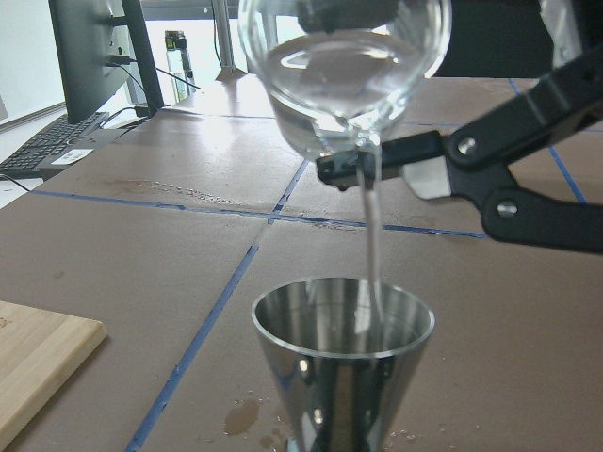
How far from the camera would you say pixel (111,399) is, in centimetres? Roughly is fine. 35 cm
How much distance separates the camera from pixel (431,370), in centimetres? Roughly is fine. 36 cm
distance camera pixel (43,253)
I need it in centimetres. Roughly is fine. 53 cm
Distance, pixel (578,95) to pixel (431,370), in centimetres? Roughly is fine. 30 cm
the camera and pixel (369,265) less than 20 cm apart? nope
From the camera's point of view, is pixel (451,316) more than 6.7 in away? yep
